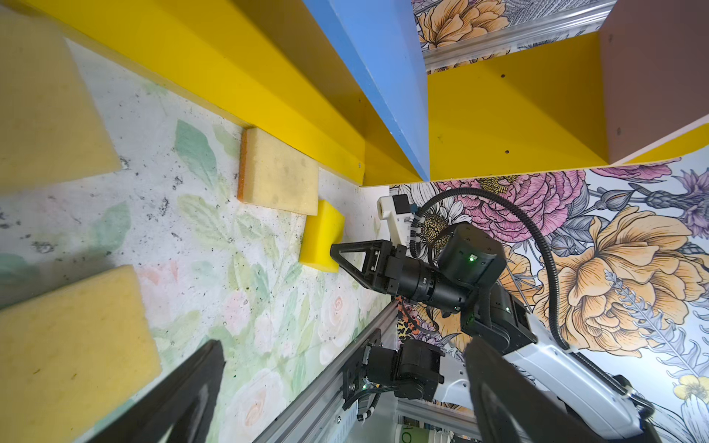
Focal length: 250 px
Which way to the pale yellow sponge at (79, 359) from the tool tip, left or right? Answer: Easy: left.
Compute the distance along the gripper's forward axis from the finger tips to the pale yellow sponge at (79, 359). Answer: Around 2.2 centimetres forward.
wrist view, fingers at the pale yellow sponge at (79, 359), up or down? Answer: It's down.
